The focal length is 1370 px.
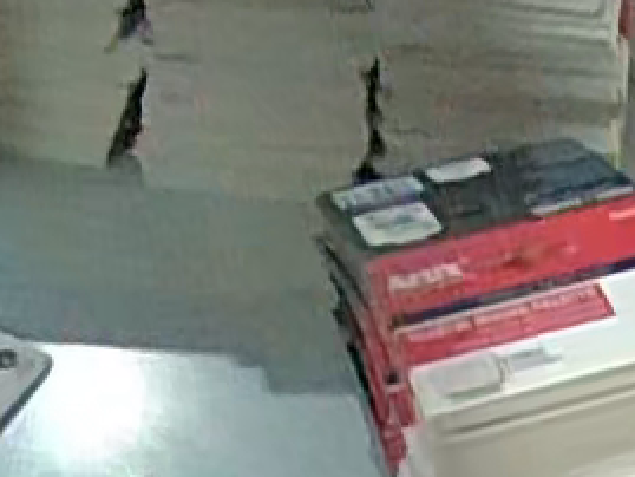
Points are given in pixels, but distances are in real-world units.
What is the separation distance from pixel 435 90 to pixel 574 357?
0.631ft

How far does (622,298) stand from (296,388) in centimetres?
14.6

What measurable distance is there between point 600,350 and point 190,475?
161 mm

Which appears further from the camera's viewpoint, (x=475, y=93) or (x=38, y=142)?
(x=38, y=142)

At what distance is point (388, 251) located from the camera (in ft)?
1.489

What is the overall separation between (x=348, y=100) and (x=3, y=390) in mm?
188

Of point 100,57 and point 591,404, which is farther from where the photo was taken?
point 100,57

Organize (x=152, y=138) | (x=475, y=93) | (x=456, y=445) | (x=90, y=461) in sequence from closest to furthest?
(x=456, y=445), (x=90, y=461), (x=475, y=93), (x=152, y=138)

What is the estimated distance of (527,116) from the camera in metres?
0.580

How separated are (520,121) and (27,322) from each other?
224 mm

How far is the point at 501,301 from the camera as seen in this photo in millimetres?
434

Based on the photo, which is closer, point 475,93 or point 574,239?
point 574,239

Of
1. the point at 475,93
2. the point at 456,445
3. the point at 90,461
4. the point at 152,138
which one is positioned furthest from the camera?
the point at 152,138

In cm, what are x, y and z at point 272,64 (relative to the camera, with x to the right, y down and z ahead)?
(-1.9, -7.5, 59.0)

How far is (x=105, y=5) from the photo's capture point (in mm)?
624

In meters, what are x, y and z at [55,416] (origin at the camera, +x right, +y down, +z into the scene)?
(-0.099, 0.067, 0.520)

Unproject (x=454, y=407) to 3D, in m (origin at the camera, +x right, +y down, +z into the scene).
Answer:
(0.040, 0.050, 0.408)

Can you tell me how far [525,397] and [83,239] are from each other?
282 millimetres

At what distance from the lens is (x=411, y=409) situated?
425mm

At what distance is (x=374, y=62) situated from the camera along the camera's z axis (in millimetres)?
581

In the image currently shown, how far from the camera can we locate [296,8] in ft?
1.902

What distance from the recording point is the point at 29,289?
595mm

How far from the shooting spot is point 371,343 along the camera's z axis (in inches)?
17.56
